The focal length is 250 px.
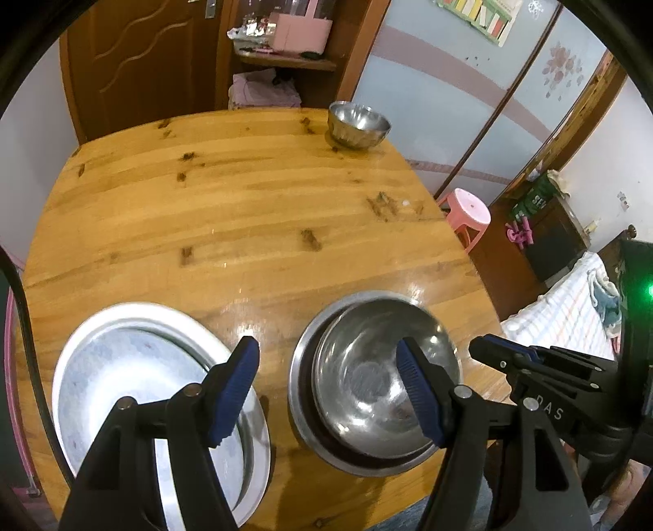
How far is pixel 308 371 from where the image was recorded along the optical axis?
159 millimetres

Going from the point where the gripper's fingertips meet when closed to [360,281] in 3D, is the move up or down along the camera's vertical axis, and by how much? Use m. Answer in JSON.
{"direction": "up", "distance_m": 0.030}

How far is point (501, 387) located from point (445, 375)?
0.274m

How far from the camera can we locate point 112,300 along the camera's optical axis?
0.189 metres

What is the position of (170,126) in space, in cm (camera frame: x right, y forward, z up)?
(-28.3, 33.3, 27.7)

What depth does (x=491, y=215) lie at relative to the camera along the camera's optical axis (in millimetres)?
1719

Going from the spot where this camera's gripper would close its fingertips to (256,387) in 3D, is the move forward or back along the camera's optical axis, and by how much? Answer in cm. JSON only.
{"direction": "forward", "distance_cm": 6.5}

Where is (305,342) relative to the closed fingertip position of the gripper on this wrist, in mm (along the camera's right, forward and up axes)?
(-14, 43, -11)

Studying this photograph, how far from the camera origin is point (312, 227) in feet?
0.951

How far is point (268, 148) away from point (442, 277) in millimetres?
315

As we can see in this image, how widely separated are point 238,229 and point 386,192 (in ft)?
0.732

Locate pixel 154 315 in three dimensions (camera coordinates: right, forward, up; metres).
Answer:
(-0.148, 0.181, -0.033)

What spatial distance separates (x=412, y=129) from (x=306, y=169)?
0.762 meters

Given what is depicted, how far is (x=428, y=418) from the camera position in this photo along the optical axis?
0.242 feet

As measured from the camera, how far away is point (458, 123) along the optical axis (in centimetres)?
83.9

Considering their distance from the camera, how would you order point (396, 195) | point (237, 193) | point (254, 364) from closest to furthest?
point (254, 364) < point (237, 193) < point (396, 195)

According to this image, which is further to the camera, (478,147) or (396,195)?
(478,147)

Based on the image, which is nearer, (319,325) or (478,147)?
(319,325)

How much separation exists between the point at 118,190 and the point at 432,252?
1.486 feet

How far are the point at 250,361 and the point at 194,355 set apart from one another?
0.102m

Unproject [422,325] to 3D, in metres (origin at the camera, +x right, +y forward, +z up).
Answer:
(0.077, 0.186, -0.038)

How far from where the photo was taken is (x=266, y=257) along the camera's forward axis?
0.257 m

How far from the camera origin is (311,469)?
0.171m

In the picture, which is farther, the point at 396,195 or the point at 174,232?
the point at 396,195

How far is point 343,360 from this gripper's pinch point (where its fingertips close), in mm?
37

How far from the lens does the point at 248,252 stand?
0.836 feet

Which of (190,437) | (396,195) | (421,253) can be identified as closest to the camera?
(190,437)
